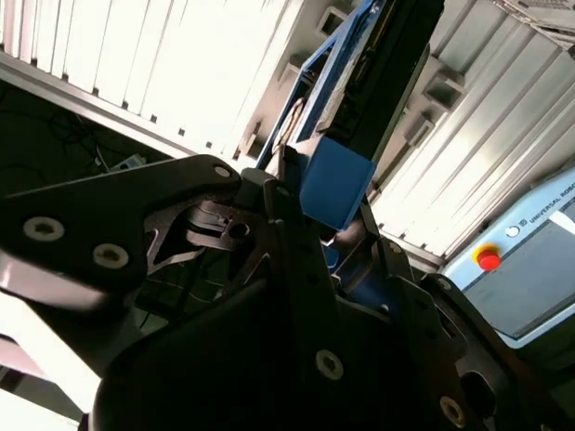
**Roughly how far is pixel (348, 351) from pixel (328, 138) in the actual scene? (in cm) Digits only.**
7.9

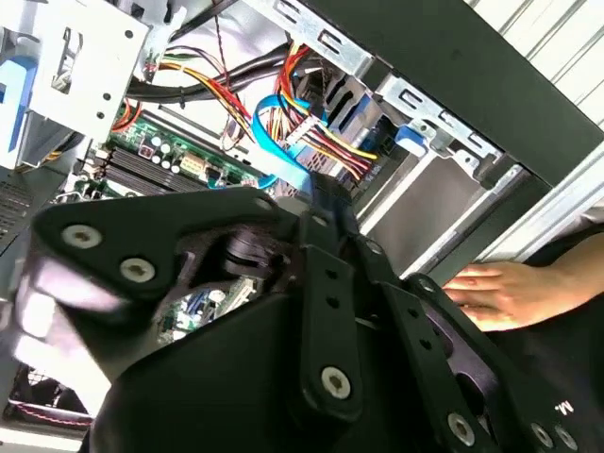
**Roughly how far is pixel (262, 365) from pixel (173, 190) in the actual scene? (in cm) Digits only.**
31.9

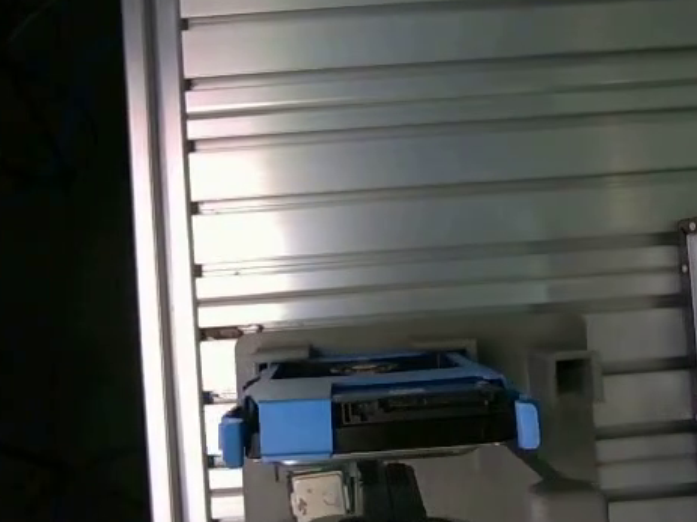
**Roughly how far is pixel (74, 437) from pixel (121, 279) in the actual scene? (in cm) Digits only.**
33.1

